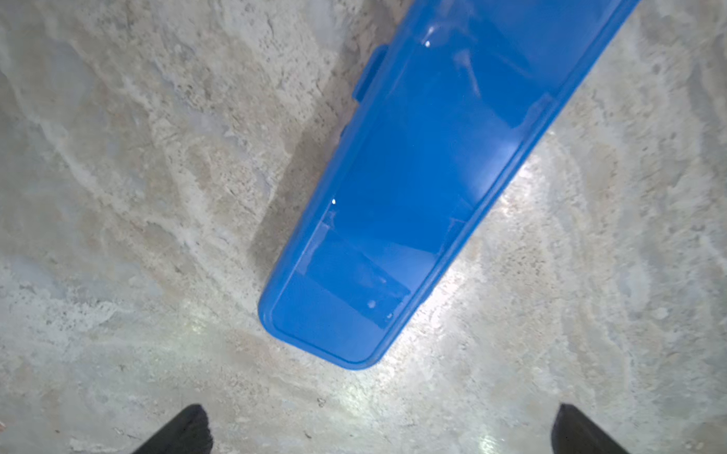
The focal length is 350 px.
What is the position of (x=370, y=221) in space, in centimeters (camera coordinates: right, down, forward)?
(0.3, -0.2, 11.7)

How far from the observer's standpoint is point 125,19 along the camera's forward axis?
0.345 ft

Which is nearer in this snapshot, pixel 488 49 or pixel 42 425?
pixel 488 49

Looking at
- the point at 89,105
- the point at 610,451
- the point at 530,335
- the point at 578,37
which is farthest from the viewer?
the point at 530,335

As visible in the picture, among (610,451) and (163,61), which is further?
(163,61)

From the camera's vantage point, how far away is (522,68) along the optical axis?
98mm

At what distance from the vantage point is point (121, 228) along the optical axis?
0.132 metres

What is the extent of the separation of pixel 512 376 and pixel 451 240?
0.285ft

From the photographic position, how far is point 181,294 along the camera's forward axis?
143 mm

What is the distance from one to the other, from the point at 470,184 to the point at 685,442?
20.4 cm

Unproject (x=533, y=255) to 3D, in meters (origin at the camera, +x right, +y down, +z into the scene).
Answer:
(0.069, 0.011, 0.139)

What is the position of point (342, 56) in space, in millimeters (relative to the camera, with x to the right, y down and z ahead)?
(-7, -50, 110)

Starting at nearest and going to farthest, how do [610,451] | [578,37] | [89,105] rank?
[610,451]
[578,37]
[89,105]

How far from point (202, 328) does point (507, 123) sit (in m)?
0.138

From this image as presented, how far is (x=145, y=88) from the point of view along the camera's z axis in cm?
11.3

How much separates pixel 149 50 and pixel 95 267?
0.080 metres

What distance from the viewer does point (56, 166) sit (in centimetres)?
12.3

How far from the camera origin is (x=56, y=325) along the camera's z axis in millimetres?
148

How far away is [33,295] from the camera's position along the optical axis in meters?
0.142

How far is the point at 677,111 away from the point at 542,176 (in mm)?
49

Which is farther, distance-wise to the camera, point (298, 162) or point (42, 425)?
point (42, 425)

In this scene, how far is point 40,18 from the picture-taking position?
4.13 inches

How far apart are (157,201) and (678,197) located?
19.5cm
